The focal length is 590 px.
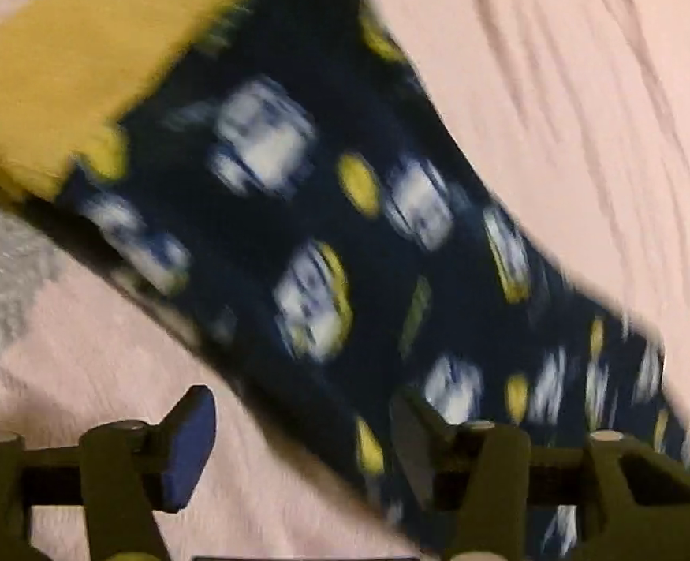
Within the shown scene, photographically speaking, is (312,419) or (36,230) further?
(312,419)

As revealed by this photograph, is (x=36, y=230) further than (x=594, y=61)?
No

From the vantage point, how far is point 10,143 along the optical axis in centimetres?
17.9

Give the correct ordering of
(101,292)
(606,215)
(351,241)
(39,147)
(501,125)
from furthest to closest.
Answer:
(606,215) → (501,125) → (351,241) → (101,292) → (39,147)

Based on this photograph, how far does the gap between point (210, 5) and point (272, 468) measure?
21.8 centimetres

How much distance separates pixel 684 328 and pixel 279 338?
2.233 feet

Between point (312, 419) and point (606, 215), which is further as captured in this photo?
point (606, 215)

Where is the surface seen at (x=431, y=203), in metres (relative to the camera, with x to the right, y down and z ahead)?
(0.052, -0.046, 0.345)

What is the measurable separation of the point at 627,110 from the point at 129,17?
616 mm

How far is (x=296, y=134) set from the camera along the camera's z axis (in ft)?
0.881

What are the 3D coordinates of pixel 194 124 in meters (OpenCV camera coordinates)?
(-0.062, -0.064, 0.229)

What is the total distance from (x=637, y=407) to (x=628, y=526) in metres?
0.559

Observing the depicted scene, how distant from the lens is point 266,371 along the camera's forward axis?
0.260m

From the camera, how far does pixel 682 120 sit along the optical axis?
2.487 feet

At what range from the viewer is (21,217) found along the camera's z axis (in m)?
0.209

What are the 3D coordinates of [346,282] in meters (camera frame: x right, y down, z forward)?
(0.001, 0.001, 0.298)

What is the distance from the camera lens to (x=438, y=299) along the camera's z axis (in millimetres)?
349

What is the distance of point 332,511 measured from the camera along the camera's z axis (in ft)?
0.993

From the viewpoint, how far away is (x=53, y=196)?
0.191 m

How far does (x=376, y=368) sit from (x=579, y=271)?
1.005ft

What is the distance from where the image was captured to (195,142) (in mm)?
230

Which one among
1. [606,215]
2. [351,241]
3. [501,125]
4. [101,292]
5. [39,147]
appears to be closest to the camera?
[39,147]

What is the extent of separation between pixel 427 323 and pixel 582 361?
0.677 feet
